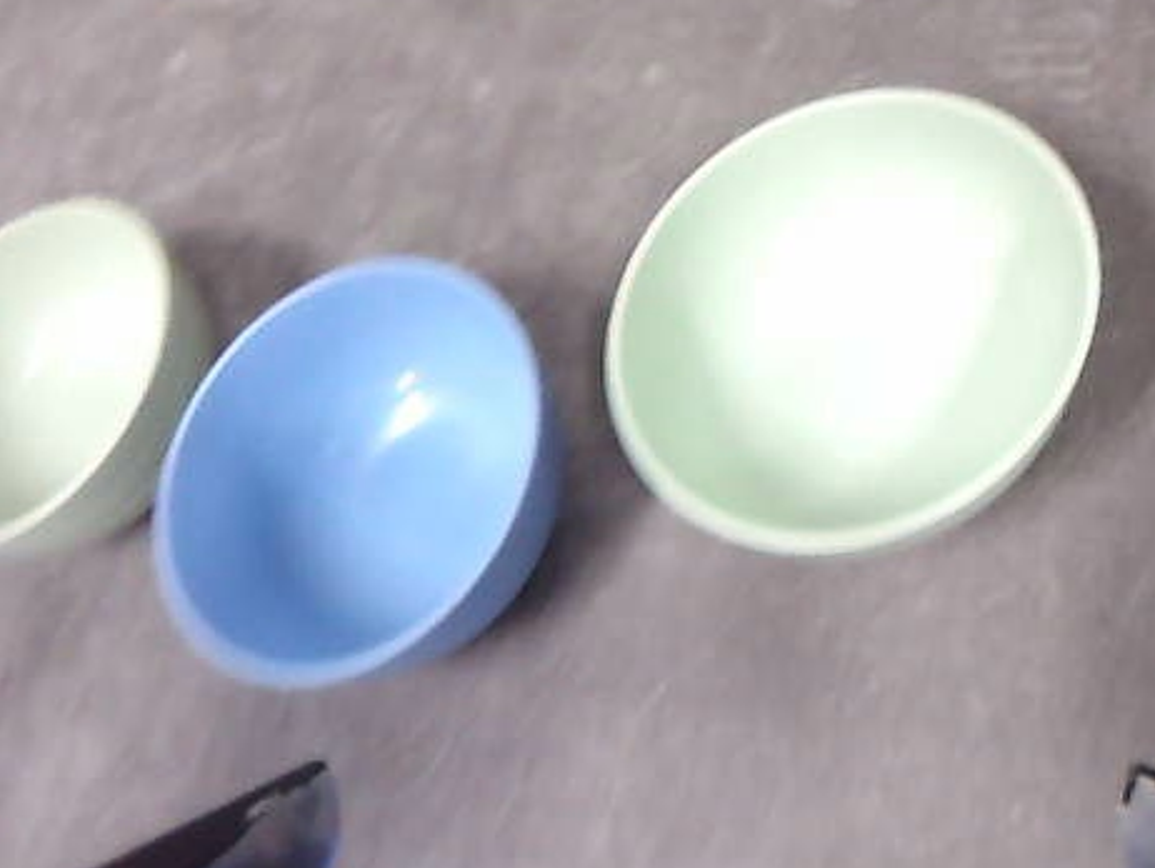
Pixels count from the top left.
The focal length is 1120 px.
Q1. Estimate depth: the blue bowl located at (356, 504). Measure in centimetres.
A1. about 40.4 centimetres

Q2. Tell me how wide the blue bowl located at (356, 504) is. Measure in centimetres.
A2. about 13.5 centimetres

